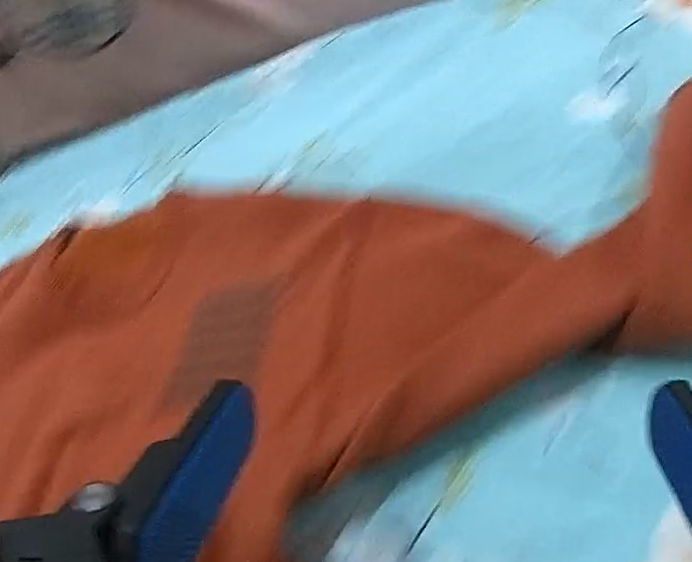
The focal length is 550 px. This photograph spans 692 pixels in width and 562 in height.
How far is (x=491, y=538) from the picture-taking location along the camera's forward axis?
0.20 m

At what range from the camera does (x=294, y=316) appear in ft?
1.01

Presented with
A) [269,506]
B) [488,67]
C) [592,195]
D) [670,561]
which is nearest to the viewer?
[670,561]

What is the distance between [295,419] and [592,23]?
0.36m

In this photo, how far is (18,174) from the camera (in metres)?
0.60

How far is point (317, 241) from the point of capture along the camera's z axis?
0.33 meters

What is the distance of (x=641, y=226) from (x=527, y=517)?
13.9 cm

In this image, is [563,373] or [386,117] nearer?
[563,373]

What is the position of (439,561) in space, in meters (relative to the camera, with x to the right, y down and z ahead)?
(0.033, 0.113, 0.197)

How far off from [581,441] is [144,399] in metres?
0.25

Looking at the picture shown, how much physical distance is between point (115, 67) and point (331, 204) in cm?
31.5

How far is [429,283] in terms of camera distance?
276 mm

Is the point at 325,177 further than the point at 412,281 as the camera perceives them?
Yes

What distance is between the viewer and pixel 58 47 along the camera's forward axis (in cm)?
46.8

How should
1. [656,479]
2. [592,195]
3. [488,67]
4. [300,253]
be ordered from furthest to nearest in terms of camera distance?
1. [488,67]
2. [300,253]
3. [592,195]
4. [656,479]

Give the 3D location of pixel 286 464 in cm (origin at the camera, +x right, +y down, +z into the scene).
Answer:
(-3.0, 8.5, 24.4)

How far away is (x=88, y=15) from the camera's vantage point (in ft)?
1.47

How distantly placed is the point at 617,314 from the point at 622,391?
3.5 cm

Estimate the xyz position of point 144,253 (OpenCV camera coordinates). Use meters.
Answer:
(-0.158, -0.018, 0.406)

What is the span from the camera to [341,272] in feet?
1.02

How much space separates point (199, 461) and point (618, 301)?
17.8cm

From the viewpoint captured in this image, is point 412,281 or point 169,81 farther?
point 169,81

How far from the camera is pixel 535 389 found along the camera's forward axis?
0.23 m
